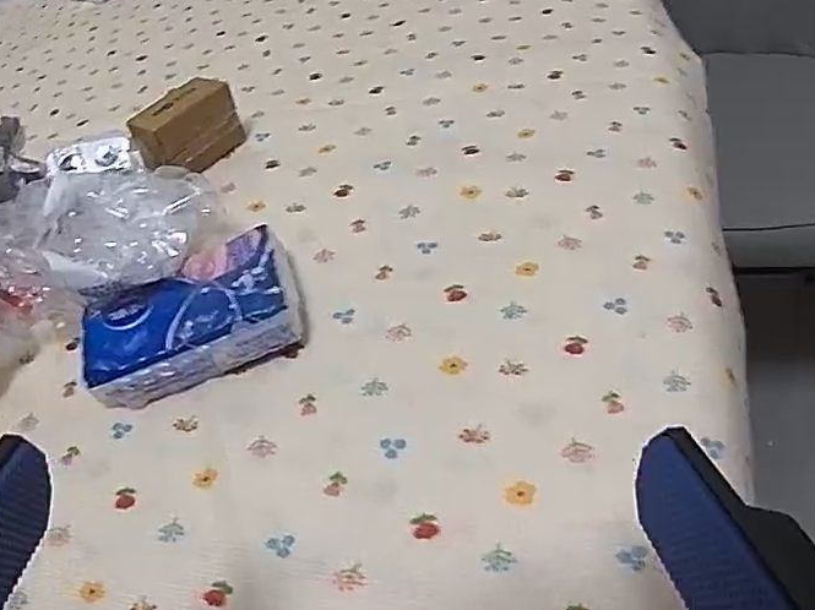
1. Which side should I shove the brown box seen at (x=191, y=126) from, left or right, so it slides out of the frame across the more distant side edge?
left
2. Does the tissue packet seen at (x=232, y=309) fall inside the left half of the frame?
yes
